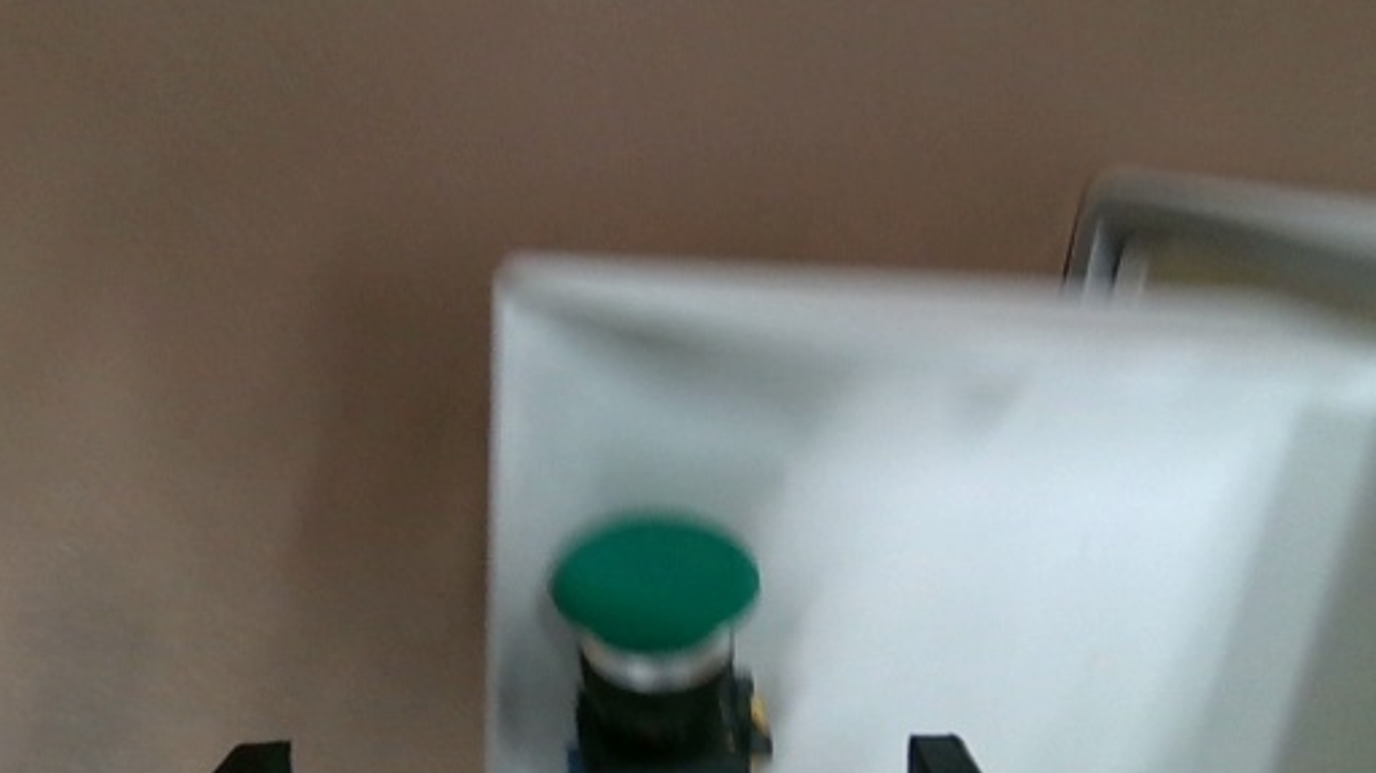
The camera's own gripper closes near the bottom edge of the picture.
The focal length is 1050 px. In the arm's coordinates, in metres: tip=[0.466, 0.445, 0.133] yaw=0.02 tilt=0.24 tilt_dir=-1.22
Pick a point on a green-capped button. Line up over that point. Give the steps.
Green-capped button: at (650, 583)
Spot straight below the gripper: (596, 607)
Gap right in the picture: about 0.011 m
Gap up in the picture: about 0.002 m
Picture right, in the arm's axes = (cos(yaw), sin(yaw)) = (cos(0.02), sin(0.02)) = (1.000, 0.020)
Picture up, in the arm's axes = (-sin(yaw), cos(yaw)) = (-0.020, 1.000)
Move = gap right * picture right + gap up * picture up = 0.011 * (1.000, 0.020) + 0.002 * (-0.020, 1.000) = (0.011, 0.002) m
New position = tip + move = (0.466, 0.445) + (0.011, 0.002) = (0.477, 0.447) m
Distance to move = sqrt(0.011^2 + 0.002^2) = 0.011 m
Lined up already (within 0.02 m)? 0.011 < 0.02, so yes
